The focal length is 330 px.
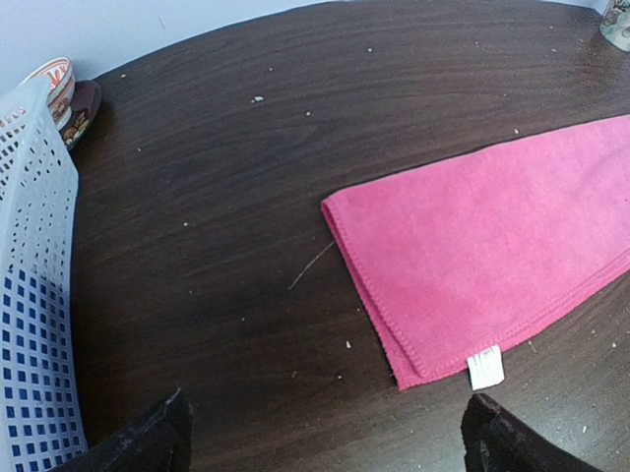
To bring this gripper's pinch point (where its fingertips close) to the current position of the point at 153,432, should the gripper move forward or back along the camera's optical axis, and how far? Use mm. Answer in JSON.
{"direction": "back", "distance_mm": 23}

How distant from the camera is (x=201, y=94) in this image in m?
0.30

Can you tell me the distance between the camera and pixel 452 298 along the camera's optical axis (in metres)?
0.21

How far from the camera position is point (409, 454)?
0.17 metres

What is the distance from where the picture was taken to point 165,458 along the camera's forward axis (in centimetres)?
7.6

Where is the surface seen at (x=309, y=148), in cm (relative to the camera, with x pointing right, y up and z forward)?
(-1.2, 8.0, 26.6)

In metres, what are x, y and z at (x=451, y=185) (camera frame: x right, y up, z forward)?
(0.098, 0.047, 0.239)

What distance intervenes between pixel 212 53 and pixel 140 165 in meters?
0.17

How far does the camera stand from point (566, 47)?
0.34 m

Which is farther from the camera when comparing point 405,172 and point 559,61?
point 559,61

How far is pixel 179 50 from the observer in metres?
0.34

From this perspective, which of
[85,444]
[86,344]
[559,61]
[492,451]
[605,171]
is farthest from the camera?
[559,61]

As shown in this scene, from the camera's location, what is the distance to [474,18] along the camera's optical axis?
0.36 m

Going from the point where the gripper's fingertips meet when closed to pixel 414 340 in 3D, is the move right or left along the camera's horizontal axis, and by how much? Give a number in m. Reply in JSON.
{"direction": "right", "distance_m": 0.056}

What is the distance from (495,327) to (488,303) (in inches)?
0.69

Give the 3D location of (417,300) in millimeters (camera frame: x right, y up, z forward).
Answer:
(61, -35, 208)

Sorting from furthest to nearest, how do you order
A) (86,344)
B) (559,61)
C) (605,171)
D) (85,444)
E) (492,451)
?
(559,61) → (605,171) → (86,344) → (85,444) → (492,451)

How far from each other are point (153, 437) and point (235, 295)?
0.498 feet

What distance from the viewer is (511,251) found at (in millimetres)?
214

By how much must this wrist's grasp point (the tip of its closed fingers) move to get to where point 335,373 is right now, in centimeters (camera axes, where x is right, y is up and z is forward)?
(0.6, -2.7, 10.5)

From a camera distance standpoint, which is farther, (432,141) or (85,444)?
(432,141)

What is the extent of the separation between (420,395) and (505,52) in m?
0.40

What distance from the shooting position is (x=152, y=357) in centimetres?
20.4

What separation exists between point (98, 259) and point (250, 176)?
0.15 meters

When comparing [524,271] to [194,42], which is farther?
[194,42]

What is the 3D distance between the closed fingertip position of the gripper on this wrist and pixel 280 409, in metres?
0.11

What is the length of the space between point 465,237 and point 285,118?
0.18 meters
